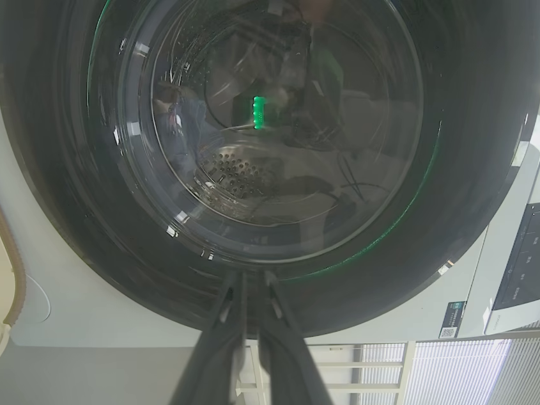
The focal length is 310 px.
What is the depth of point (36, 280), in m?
0.424
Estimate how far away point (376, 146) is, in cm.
34.3
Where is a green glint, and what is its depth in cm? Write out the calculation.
Position in the image: (257, 98)
Opposite edges: (257, 128), (259, 96)
Size in the image = √((259 - 257)² + (128 - 96)²) = 32 px
Real size ≈ 3.5 cm
Distance = focal length · real size / size in the image = 310 · 3.5 / 32 = 33.9 cm
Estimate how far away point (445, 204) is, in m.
0.323
